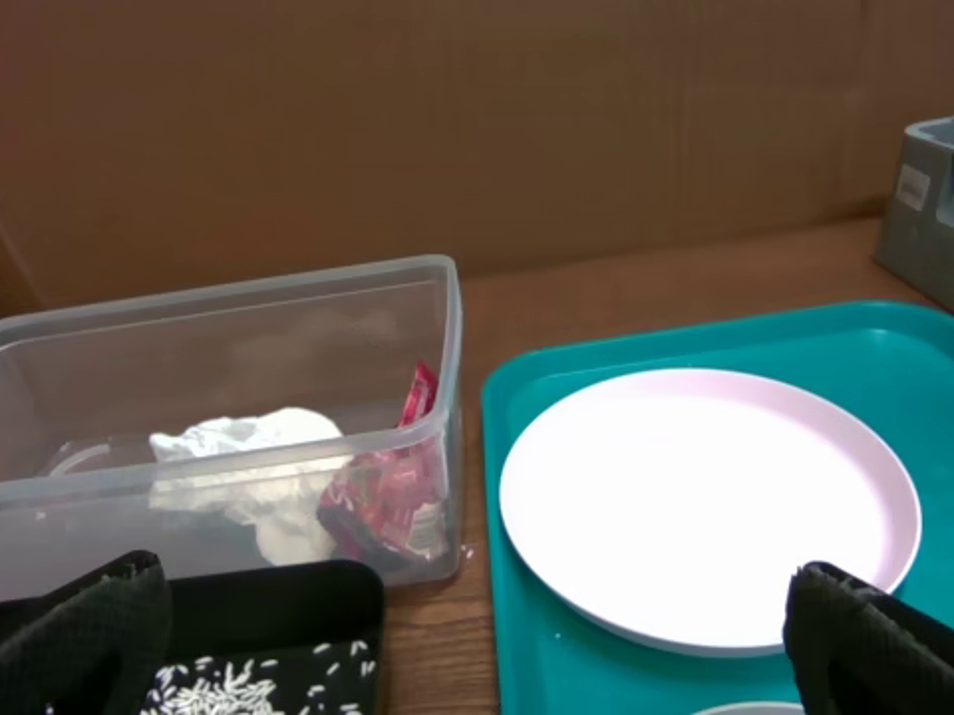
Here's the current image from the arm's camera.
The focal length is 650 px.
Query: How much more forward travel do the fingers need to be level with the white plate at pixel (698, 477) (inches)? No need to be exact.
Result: about 8 in
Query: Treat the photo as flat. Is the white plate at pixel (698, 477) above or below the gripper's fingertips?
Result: above
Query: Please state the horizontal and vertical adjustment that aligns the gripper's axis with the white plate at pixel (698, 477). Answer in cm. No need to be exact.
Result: 11 cm right and 13 cm down
